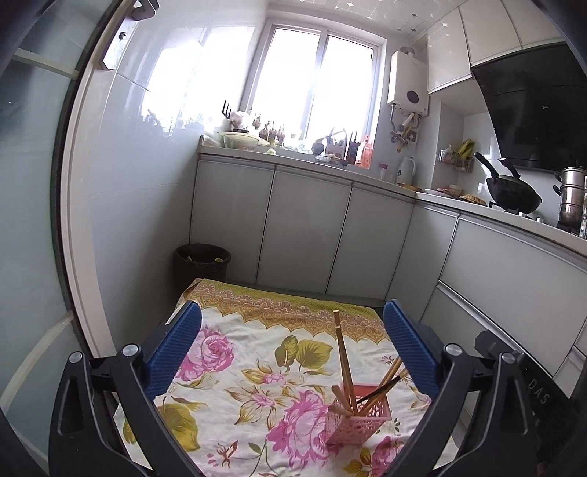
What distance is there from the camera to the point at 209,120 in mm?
1038

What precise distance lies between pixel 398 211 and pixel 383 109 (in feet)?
3.124

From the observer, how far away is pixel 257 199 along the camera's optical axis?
43.55 inches

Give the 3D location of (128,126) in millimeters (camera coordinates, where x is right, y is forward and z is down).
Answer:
(-433, 417, -298)

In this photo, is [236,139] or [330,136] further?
[330,136]

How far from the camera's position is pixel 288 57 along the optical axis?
1471 millimetres

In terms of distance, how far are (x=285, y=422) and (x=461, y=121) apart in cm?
208.3

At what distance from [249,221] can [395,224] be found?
80.6 centimetres

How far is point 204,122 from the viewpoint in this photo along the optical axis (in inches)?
38.28

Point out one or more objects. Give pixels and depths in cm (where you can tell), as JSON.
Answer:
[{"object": "pink perforated holder", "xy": [358, 421], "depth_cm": 23.1}, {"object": "wok", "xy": [512, 191]}, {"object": "tiled wall", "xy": [139, 184], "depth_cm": 56.4}, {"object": "dark waste bin", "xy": [203, 261]}, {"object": "floral cloth", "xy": [257, 367], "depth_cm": 41.5}]

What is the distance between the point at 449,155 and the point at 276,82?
1.449 metres

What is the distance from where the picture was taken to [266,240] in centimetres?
116.9

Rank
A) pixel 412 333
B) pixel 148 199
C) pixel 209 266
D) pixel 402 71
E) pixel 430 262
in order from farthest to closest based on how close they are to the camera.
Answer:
pixel 402 71, pixel 430 262, pixel 209 266, pixel 148 199, pixel 412 333

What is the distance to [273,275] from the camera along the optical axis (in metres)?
1.226

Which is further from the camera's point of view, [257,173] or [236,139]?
[236,139]

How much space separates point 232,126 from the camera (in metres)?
1.499

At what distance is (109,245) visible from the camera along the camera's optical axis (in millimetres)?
452

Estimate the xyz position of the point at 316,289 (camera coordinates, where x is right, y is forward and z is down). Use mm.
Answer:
(131, 1278, 283)
